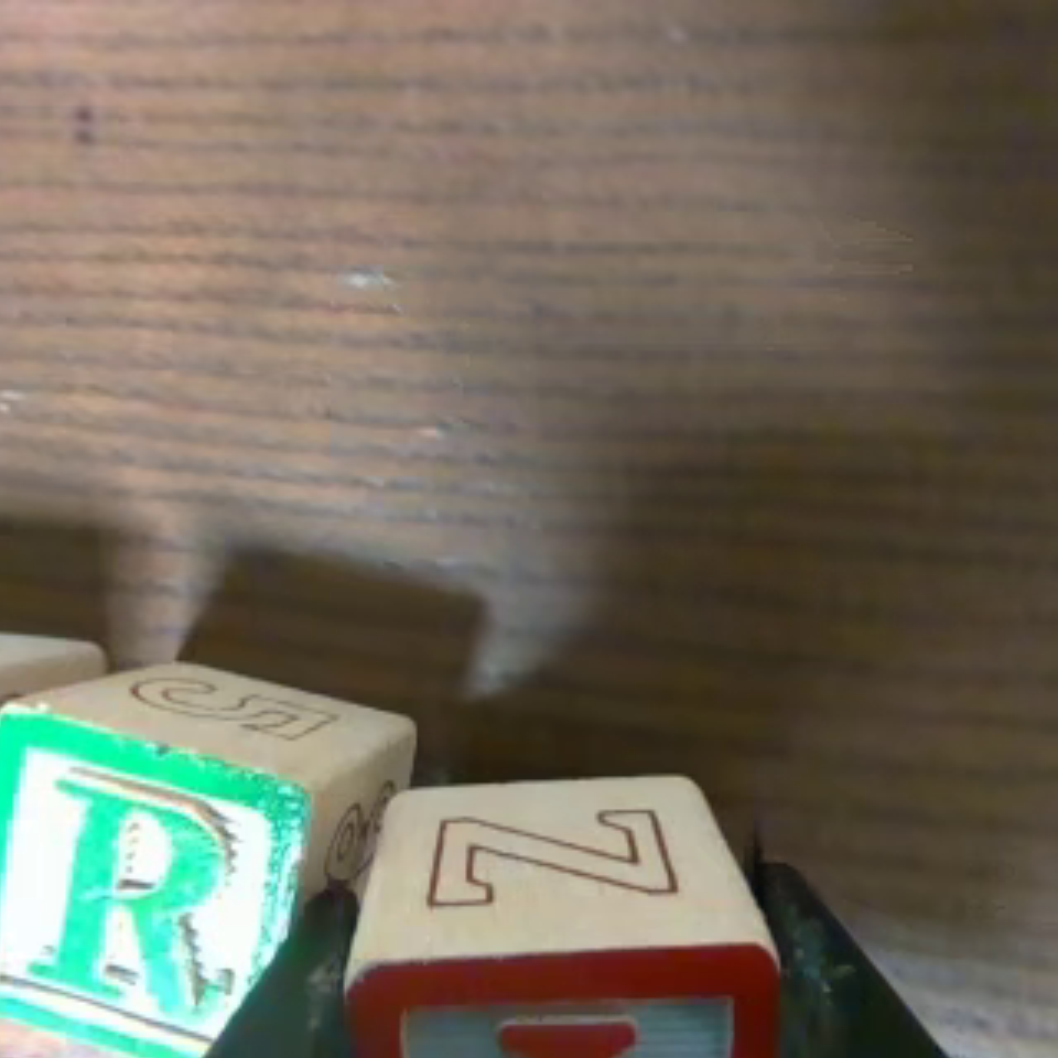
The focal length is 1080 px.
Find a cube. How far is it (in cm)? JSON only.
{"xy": [560, 976], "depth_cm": 7.2}
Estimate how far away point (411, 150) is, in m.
0.113
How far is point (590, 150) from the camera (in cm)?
11.0
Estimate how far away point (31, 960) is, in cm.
9.3
